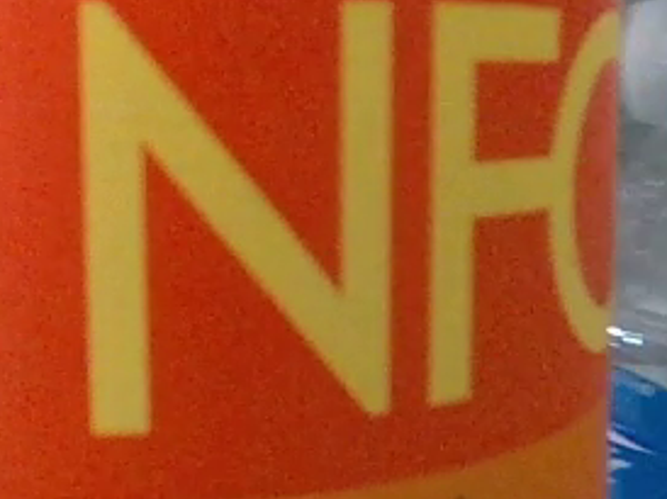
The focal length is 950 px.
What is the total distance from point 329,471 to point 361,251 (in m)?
0.011

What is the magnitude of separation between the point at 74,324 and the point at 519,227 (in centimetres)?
2.5

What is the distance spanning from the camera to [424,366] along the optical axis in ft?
0.170

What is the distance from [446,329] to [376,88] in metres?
0.013

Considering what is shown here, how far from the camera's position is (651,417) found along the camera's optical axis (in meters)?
0.230

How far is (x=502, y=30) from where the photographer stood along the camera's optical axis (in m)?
0.054

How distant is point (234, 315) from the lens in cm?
4.7

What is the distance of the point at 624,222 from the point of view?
0.869 feet

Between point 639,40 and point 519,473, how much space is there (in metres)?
0.270

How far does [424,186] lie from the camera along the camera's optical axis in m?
0.051

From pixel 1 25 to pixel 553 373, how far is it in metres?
0.036

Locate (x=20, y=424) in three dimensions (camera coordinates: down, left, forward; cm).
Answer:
(0.9, 1.6, 4.6)

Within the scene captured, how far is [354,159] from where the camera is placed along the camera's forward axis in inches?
1.93

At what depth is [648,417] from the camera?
230mm

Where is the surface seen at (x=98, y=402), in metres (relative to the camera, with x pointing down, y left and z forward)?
(0.008, 0.012, 0.046)

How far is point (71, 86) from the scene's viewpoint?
44 mm

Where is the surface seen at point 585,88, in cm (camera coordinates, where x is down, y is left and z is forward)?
(-1.0, -1.5, 6.0)
